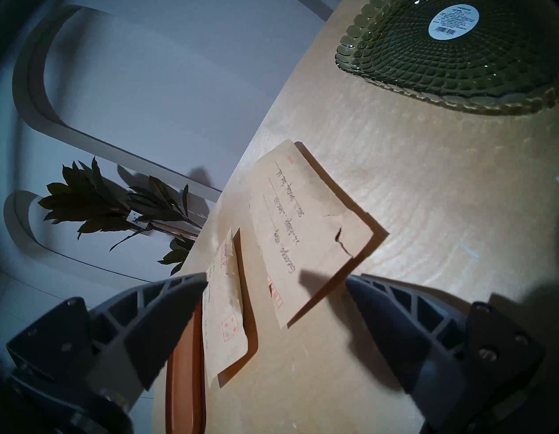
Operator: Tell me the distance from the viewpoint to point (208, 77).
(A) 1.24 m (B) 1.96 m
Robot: (A)
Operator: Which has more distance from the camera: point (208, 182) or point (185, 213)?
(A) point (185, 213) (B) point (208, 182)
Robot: (B)
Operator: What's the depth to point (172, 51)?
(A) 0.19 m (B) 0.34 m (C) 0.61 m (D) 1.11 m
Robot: (D)
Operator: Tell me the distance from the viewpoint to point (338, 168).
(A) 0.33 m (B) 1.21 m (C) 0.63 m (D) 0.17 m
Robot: (D)
